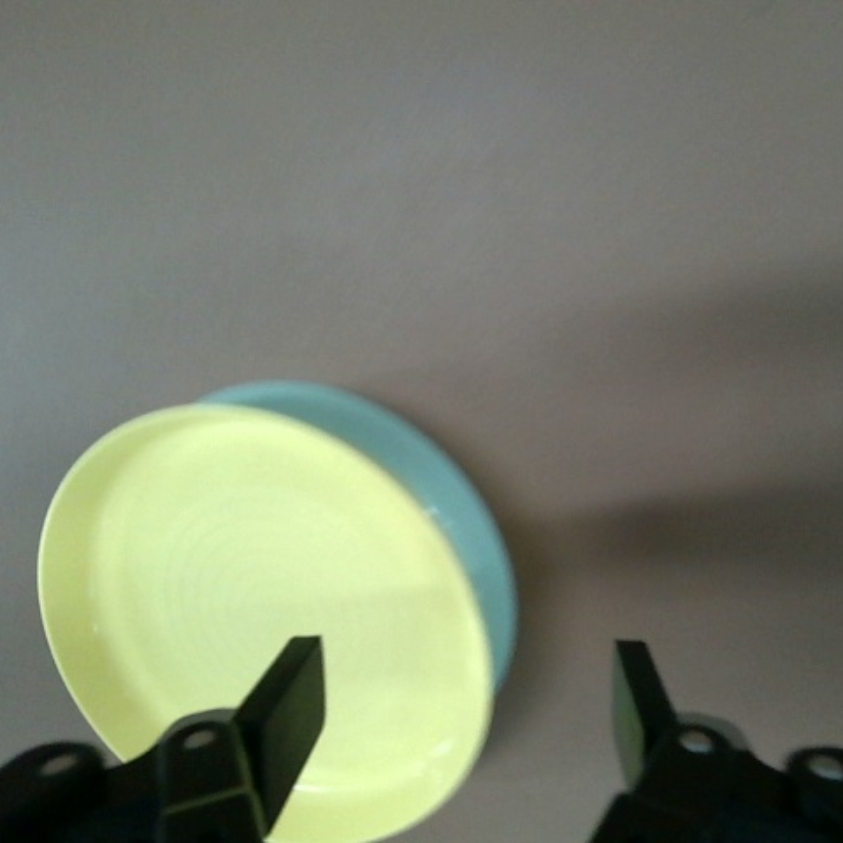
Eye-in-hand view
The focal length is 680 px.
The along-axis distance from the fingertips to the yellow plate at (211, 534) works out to 116 mm.
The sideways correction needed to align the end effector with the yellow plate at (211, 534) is 114 mm to the left.
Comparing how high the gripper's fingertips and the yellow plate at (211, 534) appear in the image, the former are lower.
